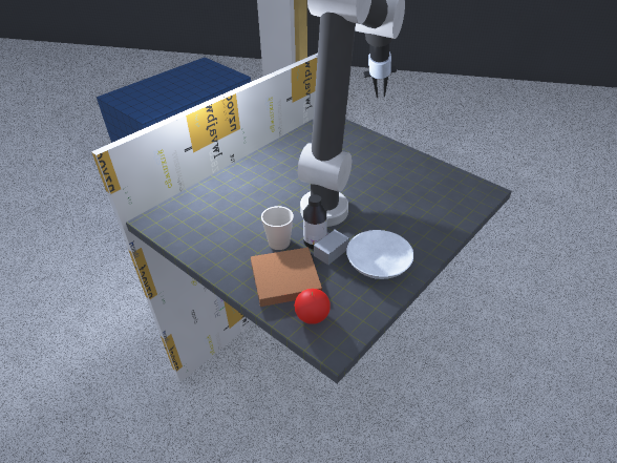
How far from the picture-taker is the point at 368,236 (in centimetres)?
120.1

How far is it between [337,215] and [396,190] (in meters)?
0.236

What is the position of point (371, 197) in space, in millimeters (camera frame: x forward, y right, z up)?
(1366, 180, 94)

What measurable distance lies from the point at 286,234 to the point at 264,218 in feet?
0.219

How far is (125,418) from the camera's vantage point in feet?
5.554

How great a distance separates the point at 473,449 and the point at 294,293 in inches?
38.57

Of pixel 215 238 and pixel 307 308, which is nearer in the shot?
pixel 307 308

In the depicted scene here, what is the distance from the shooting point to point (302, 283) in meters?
1.089

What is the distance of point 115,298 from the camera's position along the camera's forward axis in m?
2.103

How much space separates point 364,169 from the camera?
147.0 cm

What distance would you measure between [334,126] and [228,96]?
1.277 feet

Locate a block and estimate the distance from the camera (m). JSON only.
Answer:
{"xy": [331, 247], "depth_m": 1.161}

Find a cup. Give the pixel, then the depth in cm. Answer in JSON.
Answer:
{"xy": [277, 233], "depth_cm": 116.3}

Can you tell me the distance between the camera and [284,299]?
1076mm

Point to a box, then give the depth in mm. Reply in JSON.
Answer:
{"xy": [283, 275], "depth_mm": 1109}

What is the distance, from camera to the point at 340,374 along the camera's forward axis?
946 millimetres

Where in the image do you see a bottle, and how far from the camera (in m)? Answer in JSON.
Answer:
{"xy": [314, 222], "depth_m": 1.153}

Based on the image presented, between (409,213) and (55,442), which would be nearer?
(409,213)

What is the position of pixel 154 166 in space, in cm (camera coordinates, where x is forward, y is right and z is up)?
(128.5, -39.1, 16.5)

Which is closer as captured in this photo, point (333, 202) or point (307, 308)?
point (307, 308)

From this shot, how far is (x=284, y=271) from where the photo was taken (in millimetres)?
1119
